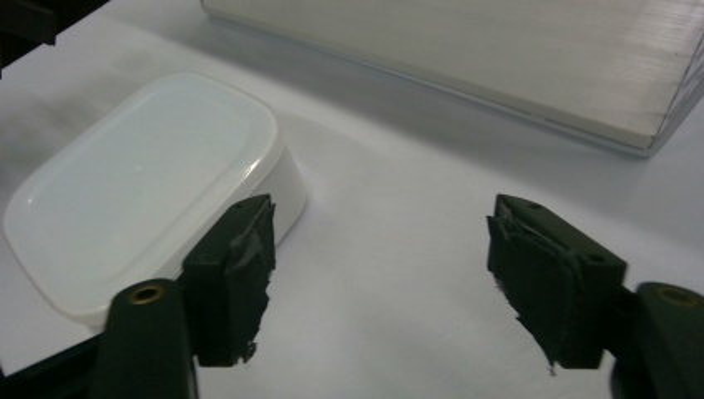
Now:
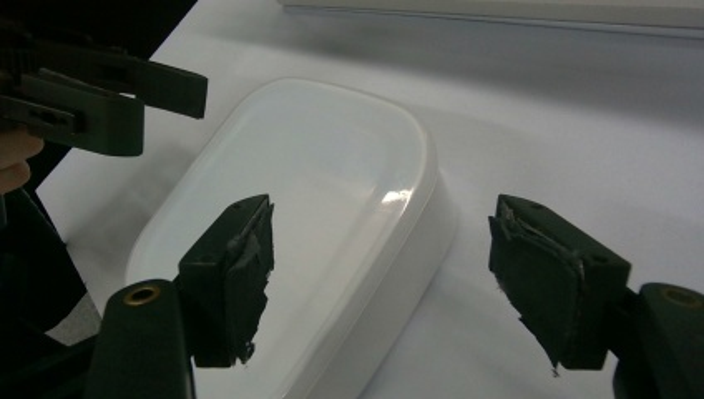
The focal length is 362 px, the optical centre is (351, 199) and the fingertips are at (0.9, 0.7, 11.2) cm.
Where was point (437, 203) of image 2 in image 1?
[288, 179]
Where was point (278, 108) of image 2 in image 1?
[174, 92]
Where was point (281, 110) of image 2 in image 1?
[176, 94]
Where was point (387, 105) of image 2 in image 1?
[256, 103]
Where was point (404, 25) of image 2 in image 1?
[302, 54]
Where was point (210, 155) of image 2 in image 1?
[107, 119]
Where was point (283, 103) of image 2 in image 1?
[179, 89]
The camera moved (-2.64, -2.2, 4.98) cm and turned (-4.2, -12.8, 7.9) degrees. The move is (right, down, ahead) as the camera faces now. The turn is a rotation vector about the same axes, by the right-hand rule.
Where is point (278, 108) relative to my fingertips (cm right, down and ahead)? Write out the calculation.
Match in image 1: (174, 92)
Lens distortion: small
Without the rotation = (174, 92) rotated by (4.2, 12.8, -7.9) degrees = (249, 91)
Disparity in x = 249 − 278 = -29 px
Pixels from centre = 249 − 351 = -102 px
Depth = (focal length × move right − pixels from centre × move ahead) / disparity = (362 × (-2.64) − (-102) × 4.98) / (-29) = (-955.68 − (-507.96)) / (-29) = -447.72 / (-29) = 15.4 cm
Right of the camera = (x − centre x) × depth / focal length = (278 − 351) × 15.4 / 362 = -3.1 cm
Down from the camera = (y − centre y) × depth / focal length = (108 − 199) × 15.4 / 362 = -3.9 cm
Offset = (right, down, depth) − fingertips = (-3.1, -3.9, 15.4) − (0.9, 0.7, 11.2) = (-4.0, -4.6, 4.2) cm
Would closing now pinch that exact spot? no
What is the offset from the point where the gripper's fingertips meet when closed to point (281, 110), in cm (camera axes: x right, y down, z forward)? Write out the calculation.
Match in image 1: (176, 94)
Lens distortion: small
Without the rotation = (176, 94) rotated by (4.2, 12.8, -7.9) degrees = (251, 93)
Disparity in x = 251 − 281 = -30 px
Pixels from centre = 251 − 351 = -100 px
Depth = (focal length × move right − pixels from centre × move ahead) / disparity = (362 × (-2.64) − (-100) × 4.98) / (-30) = (-955.68 − (-498)) / (-30) = -457.68 / (-30) = 15.3 cm
Right of the camera = (x − centre x) × depth / focal length = (281 − 351) × 15.3 / 362 = -3.0 cm
Down from the camera = (y − centre y) × depth / focal length = (110 − 199) × 15.3 / 362 = -3.8 cm
Offset = (right, down, depth) − fingertips = (-3.0, -3.8, 15.3) − (0.9, 0.7, 11.2) = (-3.9, -4.5, 4.1) cm
Would closing now pinch that exact spot? no
